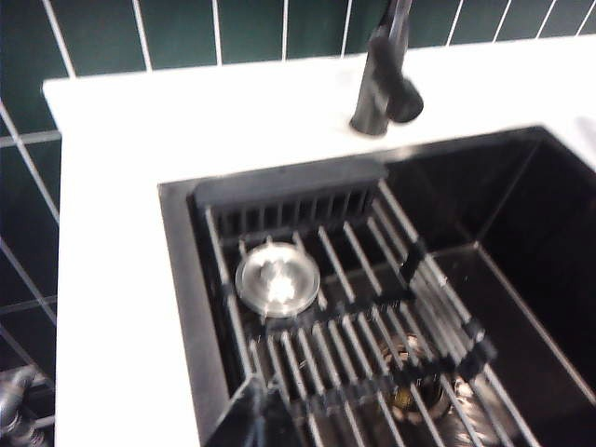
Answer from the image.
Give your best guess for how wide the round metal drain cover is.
About 86 mm.
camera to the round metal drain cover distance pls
About 429 mm.
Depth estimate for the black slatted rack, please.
About 431 mm.
